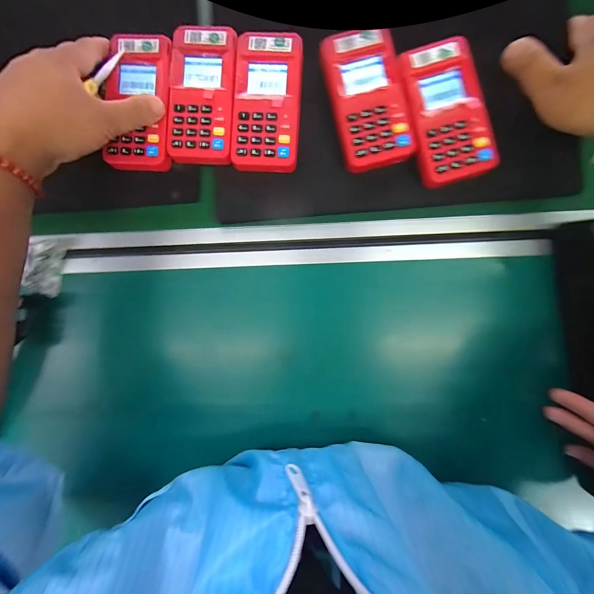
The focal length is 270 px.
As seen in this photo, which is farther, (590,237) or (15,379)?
(15,379)

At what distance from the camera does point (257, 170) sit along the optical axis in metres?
0.257

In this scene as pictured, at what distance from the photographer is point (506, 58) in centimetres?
23.4

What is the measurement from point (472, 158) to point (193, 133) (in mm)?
254

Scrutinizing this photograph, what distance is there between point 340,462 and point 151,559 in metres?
0.130

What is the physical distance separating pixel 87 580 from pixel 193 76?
0.367 meters

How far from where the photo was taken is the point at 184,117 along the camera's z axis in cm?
25.4

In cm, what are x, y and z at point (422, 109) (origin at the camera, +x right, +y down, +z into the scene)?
(11.1, -16.7, 24.2)

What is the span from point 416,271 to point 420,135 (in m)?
0.273

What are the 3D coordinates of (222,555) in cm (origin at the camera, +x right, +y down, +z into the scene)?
(-3.8, 13.3, 14.0)

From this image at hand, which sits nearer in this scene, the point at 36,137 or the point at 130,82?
the point at 36,137

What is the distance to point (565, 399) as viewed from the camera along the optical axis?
233mm

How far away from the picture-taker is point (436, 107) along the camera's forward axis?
0.241 m

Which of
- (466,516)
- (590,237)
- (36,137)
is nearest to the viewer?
(466,516)

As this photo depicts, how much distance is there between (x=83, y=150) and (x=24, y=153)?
0.044 m

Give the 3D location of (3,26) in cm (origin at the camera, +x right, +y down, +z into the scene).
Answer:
(-33.3, -30.7, 30.9)

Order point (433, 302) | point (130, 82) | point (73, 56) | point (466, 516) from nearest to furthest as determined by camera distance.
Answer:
point (466, 516)
point (73, 56)
point (130, 82)
point (433, 302)

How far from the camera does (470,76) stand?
24.4 cm

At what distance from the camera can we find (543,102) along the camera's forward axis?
0.222 meters

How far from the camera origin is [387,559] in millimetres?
141

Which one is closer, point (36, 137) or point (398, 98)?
point (36, 137)

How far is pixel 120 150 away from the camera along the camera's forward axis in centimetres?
25.5

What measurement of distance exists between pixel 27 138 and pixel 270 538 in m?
0.292
